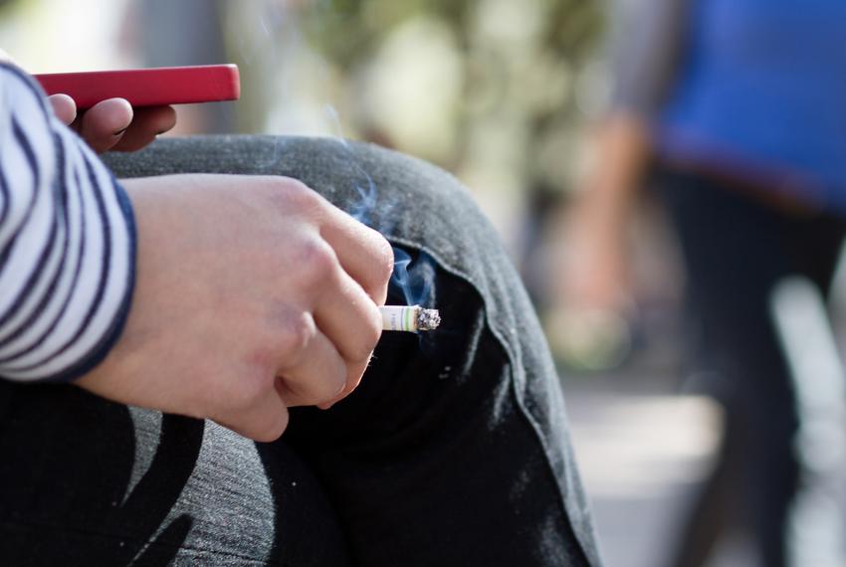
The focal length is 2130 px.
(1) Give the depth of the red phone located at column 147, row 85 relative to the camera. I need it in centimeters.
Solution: Approx. 91.5 cm.
